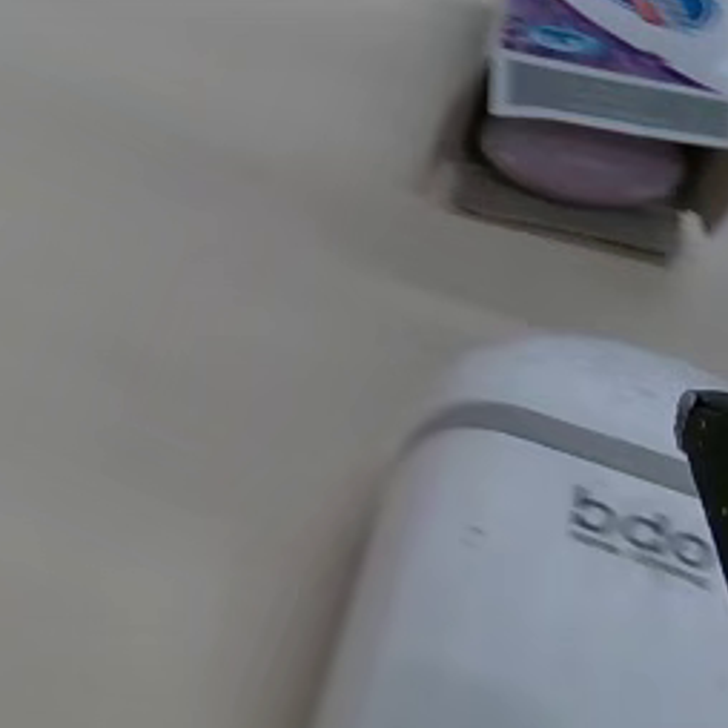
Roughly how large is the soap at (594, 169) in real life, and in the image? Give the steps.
Actual span: about 4.7 cm
Edge pixels: (480, 149), (680, 184)
Span in pixels = sqrt((680 - 480)^2 + (184 - 149)^2) = 203 px
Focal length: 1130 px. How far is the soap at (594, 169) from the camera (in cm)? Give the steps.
Distance = focal length * actual span / span in pixels = 1130 * 4.7 / 203 = 26.2 cm
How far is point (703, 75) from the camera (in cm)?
26.9
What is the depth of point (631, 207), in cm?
27.4
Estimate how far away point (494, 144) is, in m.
0.268
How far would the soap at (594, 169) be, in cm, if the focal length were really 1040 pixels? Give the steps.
Distance = focal length * actual span / span in pixels = 1040 * 4.7 / 203 = 24.1 cm
